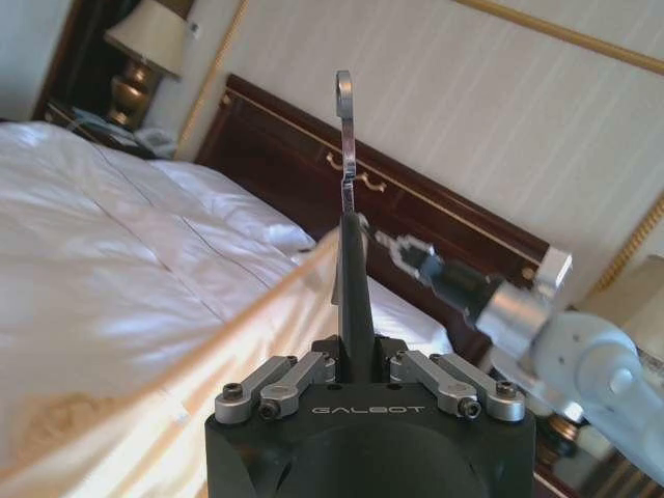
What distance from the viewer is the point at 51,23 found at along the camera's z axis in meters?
3.013

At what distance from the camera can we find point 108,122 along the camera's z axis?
2.354m

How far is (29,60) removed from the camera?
3.035 metres

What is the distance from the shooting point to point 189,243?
1.199 m

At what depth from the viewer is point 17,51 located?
9.681 feet

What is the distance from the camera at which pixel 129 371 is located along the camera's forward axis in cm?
69.7

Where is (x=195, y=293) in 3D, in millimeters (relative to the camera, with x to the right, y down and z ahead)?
(-353, 98, 1040)

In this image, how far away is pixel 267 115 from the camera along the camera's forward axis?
222.2 centimetres

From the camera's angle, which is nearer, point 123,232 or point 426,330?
point 123,232

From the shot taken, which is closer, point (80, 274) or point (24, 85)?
point (80, 274)

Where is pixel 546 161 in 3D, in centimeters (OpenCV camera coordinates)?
(89.8, -39.5, 171.9)

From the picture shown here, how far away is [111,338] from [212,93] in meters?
2.066

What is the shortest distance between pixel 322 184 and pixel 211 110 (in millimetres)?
919

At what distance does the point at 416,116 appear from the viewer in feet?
6.377

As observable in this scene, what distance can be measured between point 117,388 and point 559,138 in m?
1.805

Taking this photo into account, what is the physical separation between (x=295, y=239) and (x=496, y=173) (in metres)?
0.965

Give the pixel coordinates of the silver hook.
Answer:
(344, 125)
